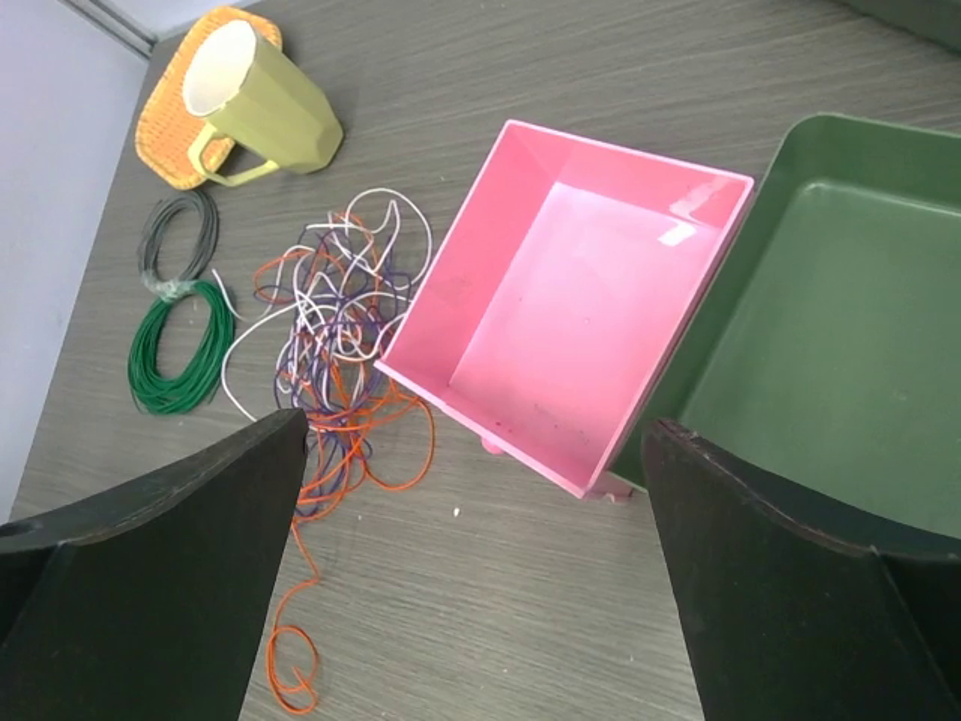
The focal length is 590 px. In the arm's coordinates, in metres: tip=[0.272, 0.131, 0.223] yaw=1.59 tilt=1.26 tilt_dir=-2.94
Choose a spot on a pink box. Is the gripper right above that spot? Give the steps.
Pink box: pixel (565, 284)
Going straight down, the gripper lands at: (667, 502)
Gap right in the image ≈ -0.049 m
Gap up in the image ≈ 0.138 m
Image right, in the arm's axes = (cos(yaw), sin(yaw)) = (cos(1.59), sin(1.59)) = (-0.019, 1.000)
Image up, in the arm's axes = (-sin(yaw), cos(yaw)) = (-1.000, -0.019)
Move = gap right * image right + gap up * image up = -0.049 * (-0.019, 1.000) + 0.138 * (-1.000, -0.019) = (-0.137, -0.052) m
Target = tip + move = (0.272, 0.131) + (-0.137, -0.052) = (0.135, 0.079) m
Length of the move = sqrt((-0.137)^2 + (-0.052)^2) = 0.147 m
Lined up (within 0.02 m)? 0.147 >= 0.02, so no
